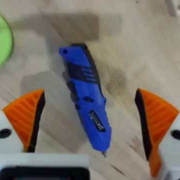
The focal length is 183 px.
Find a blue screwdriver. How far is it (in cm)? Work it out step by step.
Pixel: (86, 110)
Endpoints: (74, 104), (103, 95)
Size in the image = √((103 − 74)² + (104 − 95)²) = 30 px
Real size ≈ 4.9 cm
Distance = focal length × real size ÷ size in the image = 183 × 4.9 ÷ 30 = 29.9 cm
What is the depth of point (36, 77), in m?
0.30
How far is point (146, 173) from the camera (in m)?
0.45
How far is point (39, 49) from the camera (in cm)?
29.0
